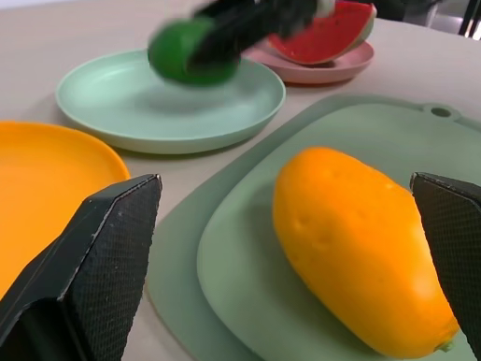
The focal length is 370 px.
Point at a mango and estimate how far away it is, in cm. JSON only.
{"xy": [361, 251], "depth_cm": 13.5}
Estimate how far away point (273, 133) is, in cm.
28.2
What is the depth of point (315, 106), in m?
0.328
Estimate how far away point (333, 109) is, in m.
0.323
